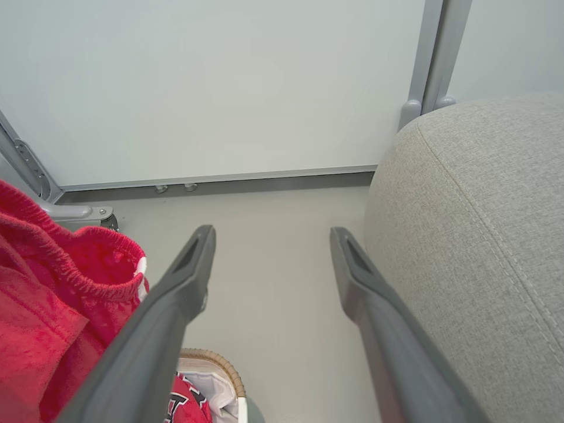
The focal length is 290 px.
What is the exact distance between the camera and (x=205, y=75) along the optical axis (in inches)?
23.25

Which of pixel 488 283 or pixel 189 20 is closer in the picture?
pixel 488 283

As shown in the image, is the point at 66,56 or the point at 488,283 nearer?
the point at 488,283

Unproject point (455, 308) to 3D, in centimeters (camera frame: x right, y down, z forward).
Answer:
(13.4, 7.5, 23.2)

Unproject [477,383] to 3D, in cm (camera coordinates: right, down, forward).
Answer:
(13.3, 11.7, 20.1)

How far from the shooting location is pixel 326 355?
1.592 feet

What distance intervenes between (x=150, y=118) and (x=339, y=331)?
1.991 ft

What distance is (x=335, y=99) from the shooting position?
625 millimetres

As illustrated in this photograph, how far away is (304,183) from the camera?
0.825 meters

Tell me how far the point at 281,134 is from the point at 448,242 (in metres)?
0.491

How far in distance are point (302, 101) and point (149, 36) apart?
13.08 inches

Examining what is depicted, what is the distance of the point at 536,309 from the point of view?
18.7cm

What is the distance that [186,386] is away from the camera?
35.5cm

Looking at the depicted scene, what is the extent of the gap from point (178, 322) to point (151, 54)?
64.3 cm

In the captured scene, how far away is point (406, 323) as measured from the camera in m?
0.070

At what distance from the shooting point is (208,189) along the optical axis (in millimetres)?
851

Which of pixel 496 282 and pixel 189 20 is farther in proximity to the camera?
pixel 189 20
